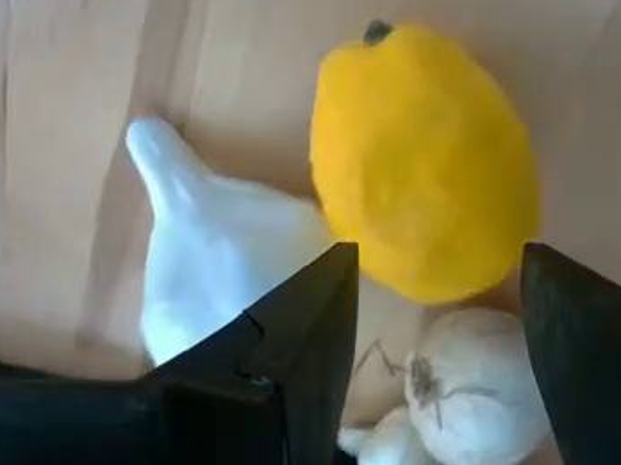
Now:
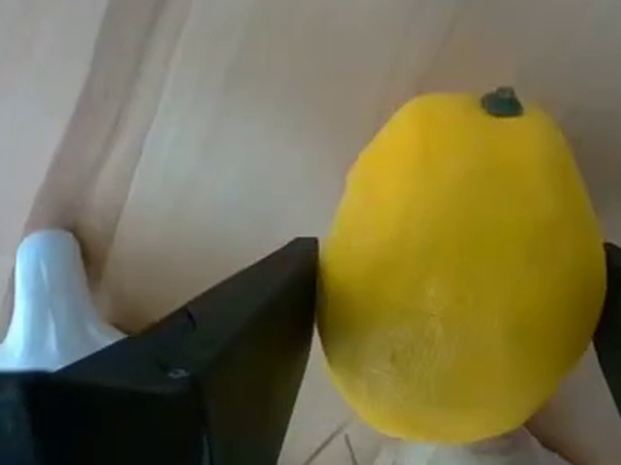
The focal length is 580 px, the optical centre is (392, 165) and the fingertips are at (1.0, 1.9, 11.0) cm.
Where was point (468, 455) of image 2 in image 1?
[471, 337]
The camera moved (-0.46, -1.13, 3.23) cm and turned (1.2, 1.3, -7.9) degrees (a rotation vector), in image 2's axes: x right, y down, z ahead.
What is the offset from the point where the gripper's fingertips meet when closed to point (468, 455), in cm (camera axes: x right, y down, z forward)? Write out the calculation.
In image 1: (471, 337)
Lens distortion: small
With the camera's turn undone = (471, 337) rotated by (-1.2, -1.3, 7.9) degrees = (433, 358)
Parallax in y = 358 - 455 = -97 px
Pixels from centre = 358 - 165 = 193 px
Depth = (focal length * move down - pixels from centre * move ahead) / parallax = (580 * (-1.13) - 193 * 3.23) / (-97) = (-655.4 - 623.39) / (-97) = -1278.79 / (-97) = 13.2 cm
Right of the camera = (x - centre x) * depth / focal length = (468 - 392) * 13.2 / 580 = 1.7 cm
Down from the camera = (y - centre y) * depth / focal length = (455 - 165) * 13.2 / 580 = 6.6 cm
Offset = (right, down, depth) - fingertips = (1.7, 6.6, 13.2) - (1.0, 1.9, 11.0) = (0.7, 4.7, 2.2) cm
Would the fingertips close on that exact spot? no
